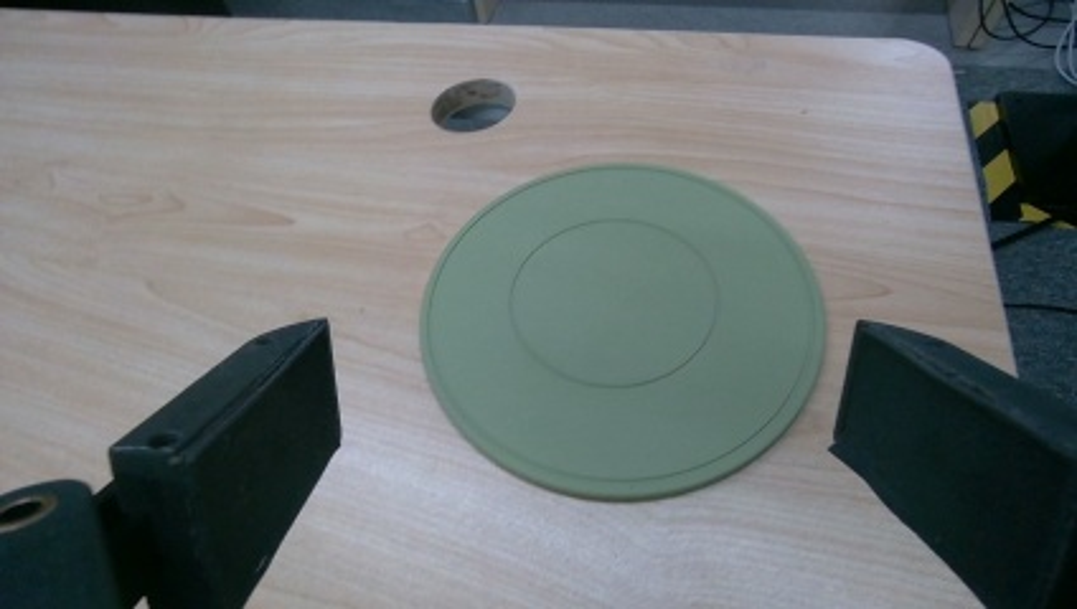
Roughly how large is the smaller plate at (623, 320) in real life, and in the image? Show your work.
Actual span: about 15.6 cm
Edge pixels: (422, 332), (824, 332)
Apparent span = 824 - 422 = 402 px
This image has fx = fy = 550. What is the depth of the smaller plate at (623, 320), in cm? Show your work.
Depth = focal length * actual span / apparent span = 550 * 15.6 / 402 = 21.3 cm
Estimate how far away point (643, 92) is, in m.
0.306
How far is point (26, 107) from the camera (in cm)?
38.1
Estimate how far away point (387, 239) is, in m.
0.266
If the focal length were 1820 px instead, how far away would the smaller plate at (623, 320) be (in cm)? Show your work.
Depth = focal length * actual span / apparent span = 1820 * 15.6 / 402 = 70.6 cm
